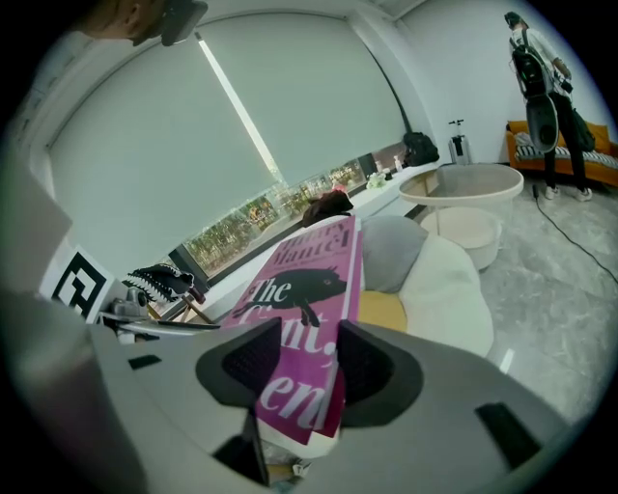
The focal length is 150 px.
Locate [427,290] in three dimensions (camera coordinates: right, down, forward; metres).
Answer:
(0.335, 0.123, 0.348)

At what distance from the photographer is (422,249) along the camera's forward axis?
433mm

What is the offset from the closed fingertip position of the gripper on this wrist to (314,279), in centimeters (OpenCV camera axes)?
(0.9, -2.6, 1.8)

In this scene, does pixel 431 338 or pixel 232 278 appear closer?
pixel 431 338

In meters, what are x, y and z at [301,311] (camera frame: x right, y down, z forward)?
(-0.008, 0.050, 0.110)

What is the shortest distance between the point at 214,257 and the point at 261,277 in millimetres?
1052

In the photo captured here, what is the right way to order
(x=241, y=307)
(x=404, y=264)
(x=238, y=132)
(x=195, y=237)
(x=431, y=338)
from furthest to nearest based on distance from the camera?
(x=195, y=237)
(x=238, y=132)
(x=404, y=264)
(x=431, y=338)
(x=241, y=307)

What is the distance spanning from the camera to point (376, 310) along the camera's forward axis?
1.444 feet

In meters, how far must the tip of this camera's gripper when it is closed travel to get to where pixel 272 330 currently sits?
0.026

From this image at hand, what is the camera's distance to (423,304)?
0.333 m

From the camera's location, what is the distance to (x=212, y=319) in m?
0.690

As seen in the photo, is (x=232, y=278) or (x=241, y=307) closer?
(x=241, y=307)

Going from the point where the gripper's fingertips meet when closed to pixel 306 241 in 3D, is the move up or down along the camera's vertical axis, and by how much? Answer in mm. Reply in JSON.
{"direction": "up", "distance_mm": 61}

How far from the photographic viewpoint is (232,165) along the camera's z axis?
72.7 cm

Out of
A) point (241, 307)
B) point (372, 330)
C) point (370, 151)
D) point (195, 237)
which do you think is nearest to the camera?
point (372, 330)

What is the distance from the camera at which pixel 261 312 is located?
0.410 feet

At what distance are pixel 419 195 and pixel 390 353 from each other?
24.61 inches

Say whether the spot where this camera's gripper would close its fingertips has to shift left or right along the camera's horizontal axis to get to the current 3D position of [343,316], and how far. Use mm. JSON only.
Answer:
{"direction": "right", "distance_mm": 29}

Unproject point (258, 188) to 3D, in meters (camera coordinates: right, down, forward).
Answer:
(-0.324, -0.364, 0.813)

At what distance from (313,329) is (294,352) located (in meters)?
0.023

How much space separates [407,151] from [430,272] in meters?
1.519

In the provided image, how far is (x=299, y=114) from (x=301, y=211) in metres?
0.713

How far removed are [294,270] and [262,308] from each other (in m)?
0.048

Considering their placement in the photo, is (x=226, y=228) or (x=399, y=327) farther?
(x=226, y=228)

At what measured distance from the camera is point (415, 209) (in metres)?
1.147

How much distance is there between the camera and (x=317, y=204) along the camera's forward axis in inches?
34.62

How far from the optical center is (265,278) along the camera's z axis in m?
0.153
